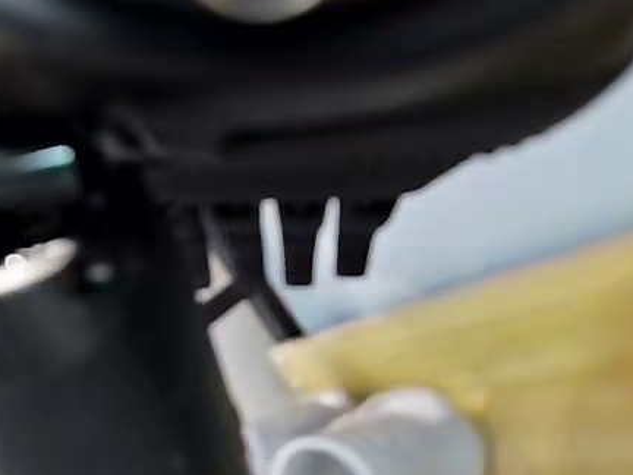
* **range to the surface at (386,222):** 11.9 cm
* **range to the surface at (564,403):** 26.3 cm
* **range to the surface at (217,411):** 7.0 cm
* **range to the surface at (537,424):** 26.6 cm
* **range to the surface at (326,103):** 5.3 cm
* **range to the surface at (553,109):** 5.8 cm
